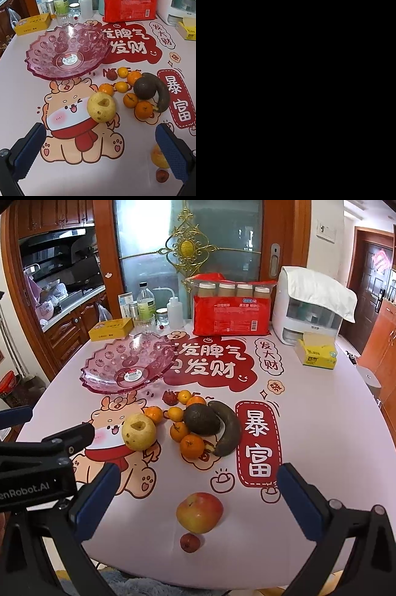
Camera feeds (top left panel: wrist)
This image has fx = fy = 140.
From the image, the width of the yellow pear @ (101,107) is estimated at 6.7 cm.
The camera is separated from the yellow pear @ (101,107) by 29.4 cm.
